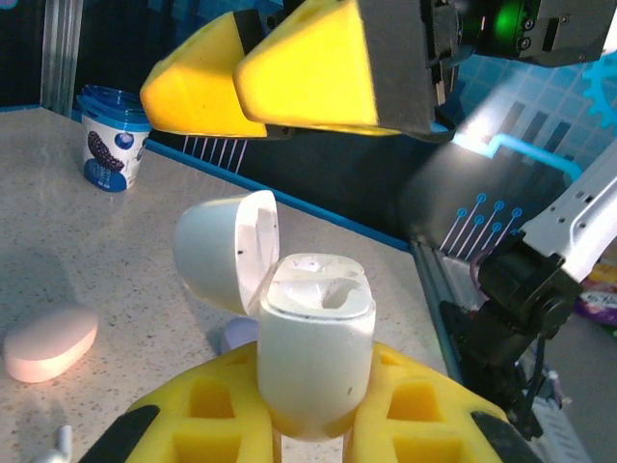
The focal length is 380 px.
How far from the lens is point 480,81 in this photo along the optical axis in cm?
61.9

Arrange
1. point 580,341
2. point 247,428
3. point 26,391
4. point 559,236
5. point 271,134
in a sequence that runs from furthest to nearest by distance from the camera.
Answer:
point 580,341
point 559,236
point 26,391
point 271,134
point 247,428

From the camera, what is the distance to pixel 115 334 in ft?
0.966

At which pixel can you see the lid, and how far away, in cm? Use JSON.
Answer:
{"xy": [227, 251], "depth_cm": 6.6}

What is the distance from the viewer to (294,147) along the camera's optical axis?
697 mm

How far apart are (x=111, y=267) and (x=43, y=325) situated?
11.5 cm

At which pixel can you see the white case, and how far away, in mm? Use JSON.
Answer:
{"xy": [317, 352], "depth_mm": 56}

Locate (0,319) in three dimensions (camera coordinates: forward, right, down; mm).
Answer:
(269, -224, 64)

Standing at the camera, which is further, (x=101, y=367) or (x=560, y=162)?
(x=560, y=162)

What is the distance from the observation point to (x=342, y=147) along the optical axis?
68.7cm

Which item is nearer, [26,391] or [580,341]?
[26,391]

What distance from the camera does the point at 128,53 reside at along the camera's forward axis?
0.668m

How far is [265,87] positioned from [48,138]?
595 mm

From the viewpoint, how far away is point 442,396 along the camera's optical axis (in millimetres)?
63

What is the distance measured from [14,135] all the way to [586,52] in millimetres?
655

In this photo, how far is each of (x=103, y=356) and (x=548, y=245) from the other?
41.0 centimetres

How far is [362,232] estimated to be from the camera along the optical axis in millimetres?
713

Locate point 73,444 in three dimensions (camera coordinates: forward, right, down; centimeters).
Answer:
(21.7, -13.7, 12.5)

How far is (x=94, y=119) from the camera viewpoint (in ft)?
1.417
